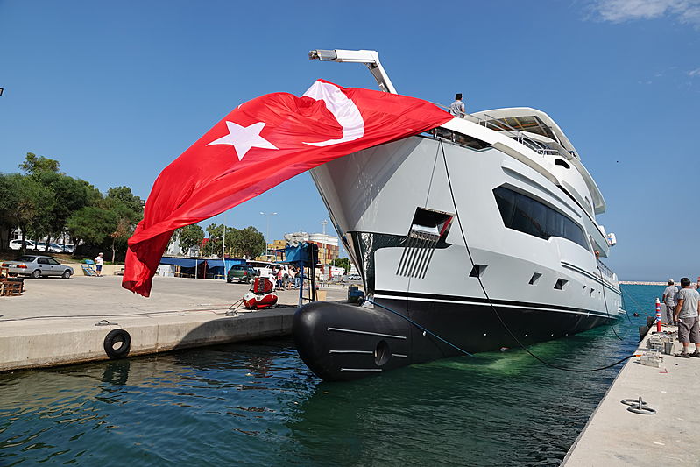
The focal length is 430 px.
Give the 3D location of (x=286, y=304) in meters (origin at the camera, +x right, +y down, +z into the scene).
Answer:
(-2.62, 2.91, 17.78)

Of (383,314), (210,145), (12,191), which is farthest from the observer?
(12,191)

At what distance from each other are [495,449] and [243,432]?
3.34 metres

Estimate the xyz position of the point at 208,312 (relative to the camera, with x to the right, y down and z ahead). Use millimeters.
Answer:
(-4506, 2519, 13859)

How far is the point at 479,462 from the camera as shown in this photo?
17.1 feet

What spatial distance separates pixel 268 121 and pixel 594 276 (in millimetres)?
13895

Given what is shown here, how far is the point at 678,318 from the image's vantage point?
8812mm

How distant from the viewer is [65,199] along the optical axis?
4647 centimetres

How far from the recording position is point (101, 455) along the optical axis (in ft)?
16.6

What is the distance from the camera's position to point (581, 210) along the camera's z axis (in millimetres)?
14758

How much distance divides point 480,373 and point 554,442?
3.27m

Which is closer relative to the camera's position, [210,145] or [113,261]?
[210,145]

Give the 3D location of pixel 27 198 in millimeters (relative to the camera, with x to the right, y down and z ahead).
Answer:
(-28008, -3044, 37688)

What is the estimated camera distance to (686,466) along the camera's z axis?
3625 millimetres

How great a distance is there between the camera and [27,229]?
4425 centimetres

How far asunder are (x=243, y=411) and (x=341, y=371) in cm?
197

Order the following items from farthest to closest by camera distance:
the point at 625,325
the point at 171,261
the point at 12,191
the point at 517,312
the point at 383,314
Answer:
the point at 171,261 → the point at 12,191 → the point at 625,325 → the point at 517,312 → the point at 383,314

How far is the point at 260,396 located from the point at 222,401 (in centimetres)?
68

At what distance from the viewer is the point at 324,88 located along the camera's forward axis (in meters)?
8.69

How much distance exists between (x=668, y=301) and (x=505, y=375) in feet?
28.3

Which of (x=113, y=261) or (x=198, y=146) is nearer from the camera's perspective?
(x=198, y=146)

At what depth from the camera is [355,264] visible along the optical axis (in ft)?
31.4
